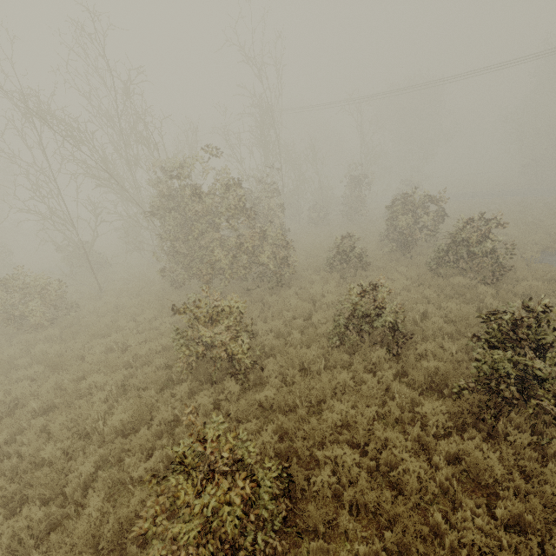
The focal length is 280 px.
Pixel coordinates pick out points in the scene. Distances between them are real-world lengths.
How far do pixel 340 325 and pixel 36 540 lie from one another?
7.40 m

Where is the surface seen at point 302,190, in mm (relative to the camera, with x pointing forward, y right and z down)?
(27000, 2405, -8480)

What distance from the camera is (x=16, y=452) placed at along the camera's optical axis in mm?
6395

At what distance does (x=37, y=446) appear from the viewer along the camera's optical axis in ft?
19.9

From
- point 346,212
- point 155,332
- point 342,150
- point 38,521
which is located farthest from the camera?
point 342,150

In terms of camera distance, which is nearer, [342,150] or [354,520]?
[354,520]

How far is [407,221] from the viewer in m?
14.6

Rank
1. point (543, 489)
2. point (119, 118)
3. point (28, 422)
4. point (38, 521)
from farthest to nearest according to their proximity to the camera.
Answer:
point (119, 118)
point (28, 422)
point (38, 521)
point (543, 489)

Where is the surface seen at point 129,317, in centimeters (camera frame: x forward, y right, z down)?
(1209, -644, 172)

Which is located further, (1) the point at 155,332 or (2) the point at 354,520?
(1) the point at 155,332

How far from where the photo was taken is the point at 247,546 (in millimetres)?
3291

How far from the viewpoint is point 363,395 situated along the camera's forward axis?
6887mm

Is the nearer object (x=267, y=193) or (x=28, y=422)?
(x=28, y=422)

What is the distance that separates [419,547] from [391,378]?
134 inches

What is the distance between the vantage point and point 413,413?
6.25m

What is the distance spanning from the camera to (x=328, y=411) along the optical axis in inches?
247

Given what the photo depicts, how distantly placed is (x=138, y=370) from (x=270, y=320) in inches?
180

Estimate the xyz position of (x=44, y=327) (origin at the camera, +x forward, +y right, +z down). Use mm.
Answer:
(11898, -9984, 2101)

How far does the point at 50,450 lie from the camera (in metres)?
5.75

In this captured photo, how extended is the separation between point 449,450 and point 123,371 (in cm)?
852

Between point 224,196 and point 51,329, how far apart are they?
861 cm

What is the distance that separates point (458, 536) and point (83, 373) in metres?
9.91
